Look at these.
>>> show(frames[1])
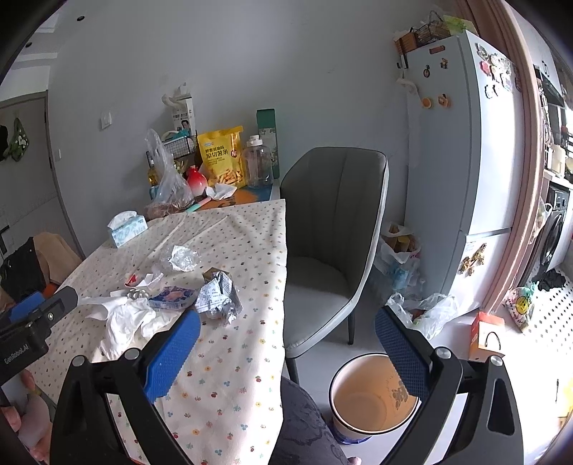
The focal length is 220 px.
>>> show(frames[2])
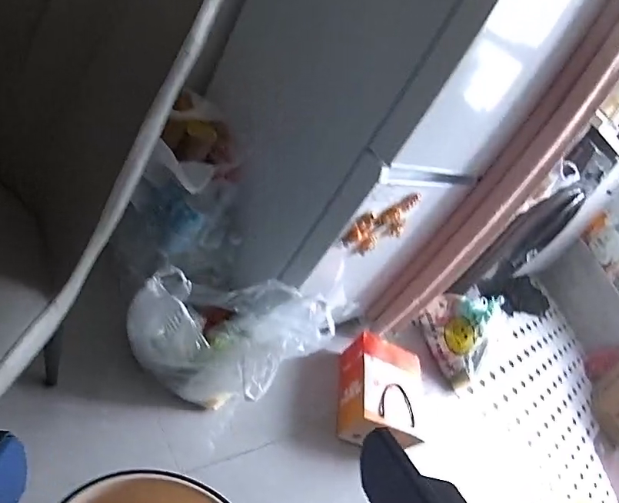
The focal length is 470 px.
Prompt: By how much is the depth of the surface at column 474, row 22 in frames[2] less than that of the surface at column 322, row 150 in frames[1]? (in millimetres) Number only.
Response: 193

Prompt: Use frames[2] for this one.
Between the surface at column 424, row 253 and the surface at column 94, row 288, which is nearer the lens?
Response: surface at column 94, row 288

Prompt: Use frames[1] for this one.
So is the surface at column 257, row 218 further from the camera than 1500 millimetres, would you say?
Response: No.

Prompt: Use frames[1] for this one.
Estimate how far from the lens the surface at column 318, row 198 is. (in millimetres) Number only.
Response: 852

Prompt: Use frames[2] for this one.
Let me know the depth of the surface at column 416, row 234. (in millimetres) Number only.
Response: 1143

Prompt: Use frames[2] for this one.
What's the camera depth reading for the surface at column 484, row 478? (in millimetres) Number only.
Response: 1282

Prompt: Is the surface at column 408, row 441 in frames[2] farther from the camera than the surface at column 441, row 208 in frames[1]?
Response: Yes.

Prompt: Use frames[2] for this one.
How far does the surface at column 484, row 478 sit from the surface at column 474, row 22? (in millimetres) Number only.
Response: 1238

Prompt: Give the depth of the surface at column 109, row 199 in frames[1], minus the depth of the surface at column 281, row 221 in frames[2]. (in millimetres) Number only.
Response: 162

